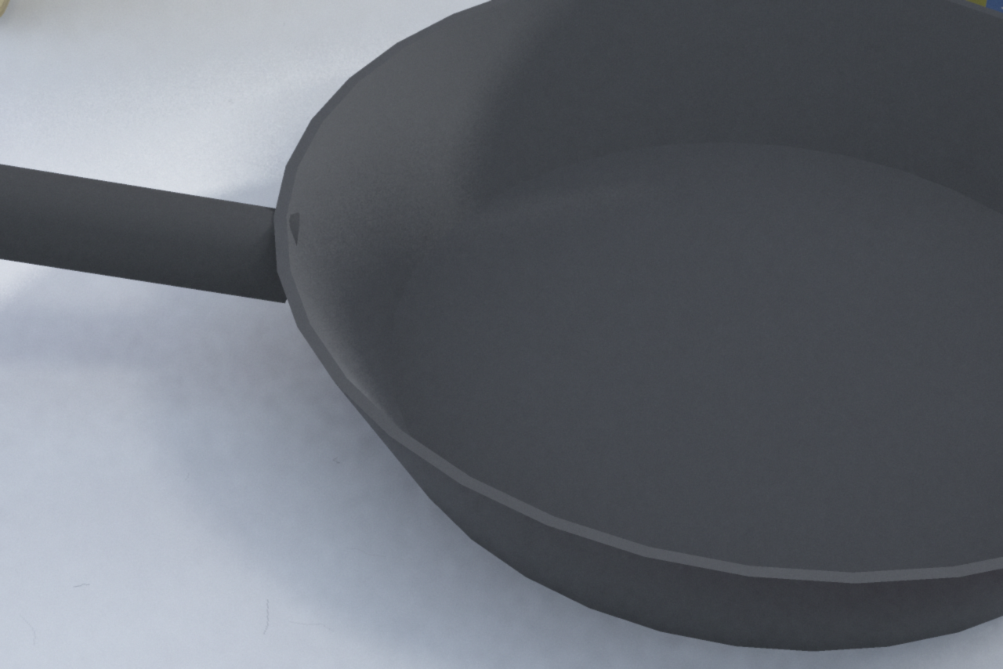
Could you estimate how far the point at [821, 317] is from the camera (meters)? approx. 0.590 metres
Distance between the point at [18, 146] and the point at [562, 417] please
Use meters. approx. 0.187 metres
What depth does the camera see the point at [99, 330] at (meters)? approx. 0.583 metres
